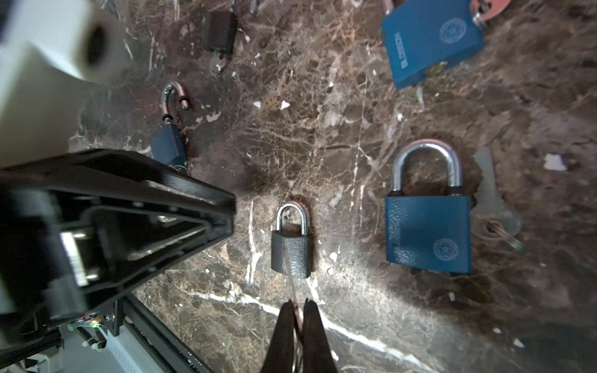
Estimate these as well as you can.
The true length of the large blue padlock located at (428, 232), not its pixel size, is 0.061 meters.
The loose key located at (492, 193) lies at roughly 0.099 meters from the camera.
